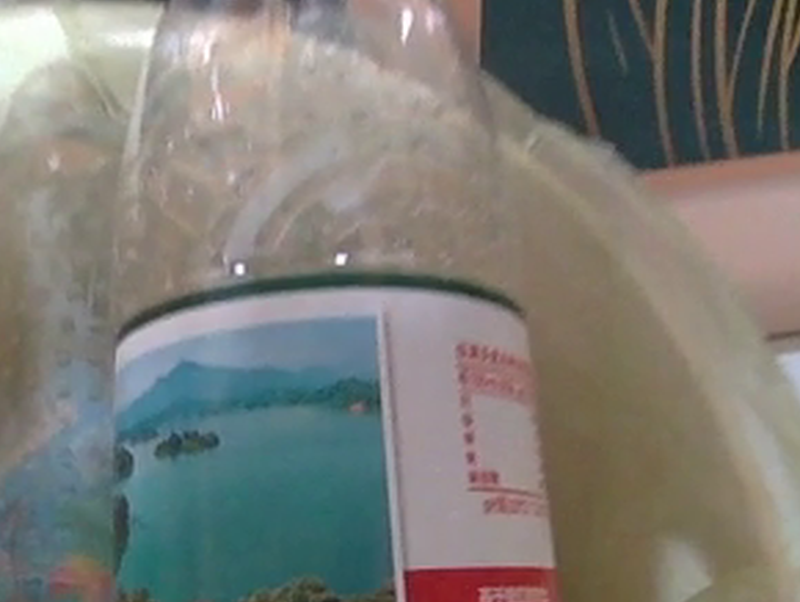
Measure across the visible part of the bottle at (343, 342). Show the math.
Actual size ≈ 5.7 cm
Edge pixels: (118, 347), (526, 339)
Apparent size = √((526 - 118)² + (347 - 339)²) = 408 px
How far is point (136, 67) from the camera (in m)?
0.22
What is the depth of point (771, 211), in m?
0.46
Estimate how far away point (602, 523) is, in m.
0.19
